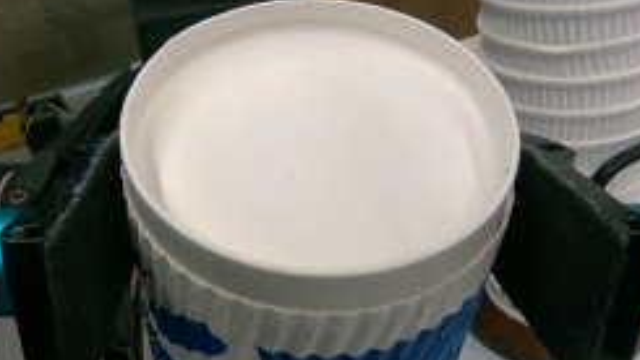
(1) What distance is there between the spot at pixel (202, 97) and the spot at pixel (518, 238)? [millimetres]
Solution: 58
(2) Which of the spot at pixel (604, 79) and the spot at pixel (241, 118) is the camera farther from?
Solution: spot at pixel (604, 79)
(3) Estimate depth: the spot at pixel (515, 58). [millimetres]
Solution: 244
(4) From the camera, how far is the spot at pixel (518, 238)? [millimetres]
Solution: 99
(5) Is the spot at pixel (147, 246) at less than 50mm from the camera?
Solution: no
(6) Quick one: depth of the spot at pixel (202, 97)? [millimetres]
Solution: 92
